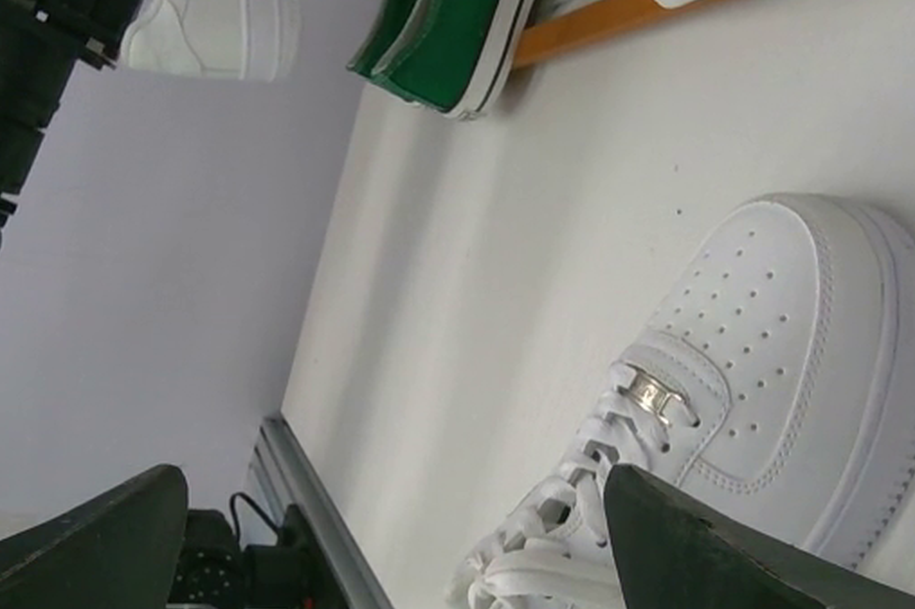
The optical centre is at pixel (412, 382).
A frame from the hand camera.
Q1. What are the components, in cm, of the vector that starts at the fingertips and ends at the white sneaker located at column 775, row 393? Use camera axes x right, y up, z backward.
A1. 12.2, 1.7, -7.9

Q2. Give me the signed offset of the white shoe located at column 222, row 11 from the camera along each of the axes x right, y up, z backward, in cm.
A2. -12.0, 23.4, -44.2

